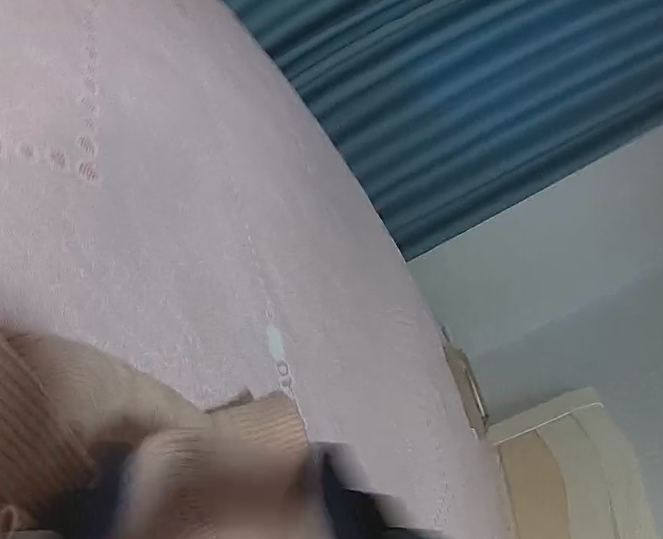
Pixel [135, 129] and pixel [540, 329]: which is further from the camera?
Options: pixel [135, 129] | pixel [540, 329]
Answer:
pixel [540, 329]
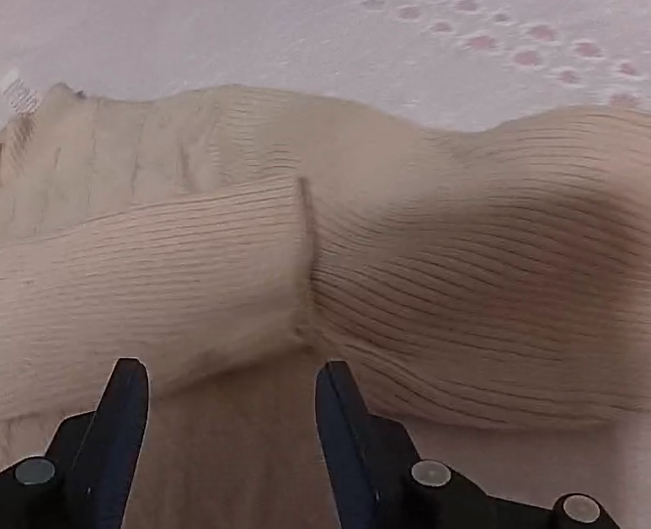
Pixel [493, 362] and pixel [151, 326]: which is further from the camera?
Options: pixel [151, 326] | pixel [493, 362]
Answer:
pixel [151, 326]
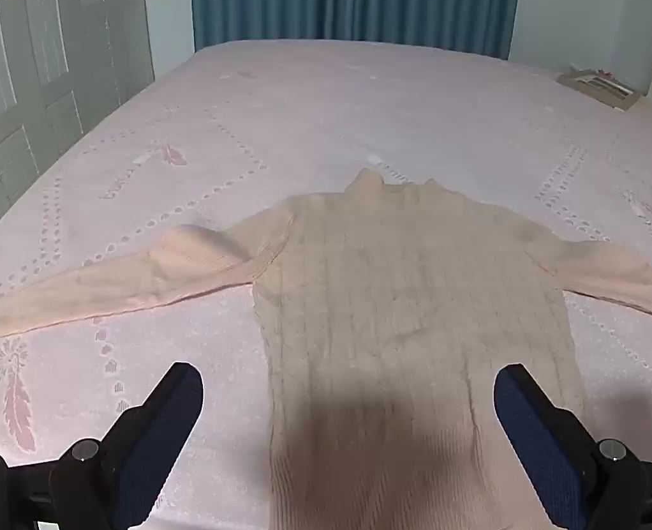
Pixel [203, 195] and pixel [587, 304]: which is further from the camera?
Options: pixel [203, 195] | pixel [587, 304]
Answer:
pixel [203, 195]
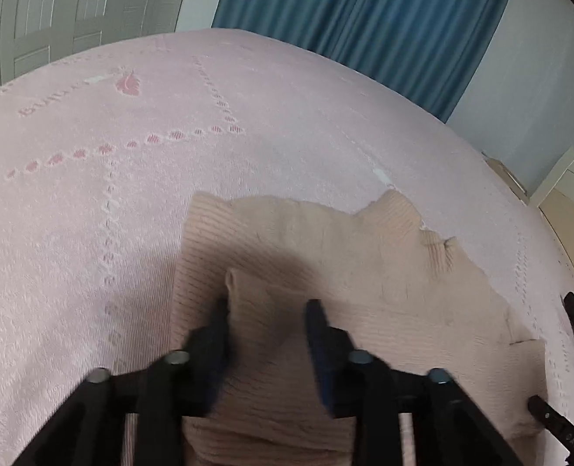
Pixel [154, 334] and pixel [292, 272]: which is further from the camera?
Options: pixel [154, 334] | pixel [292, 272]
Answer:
pixel [292, 272]
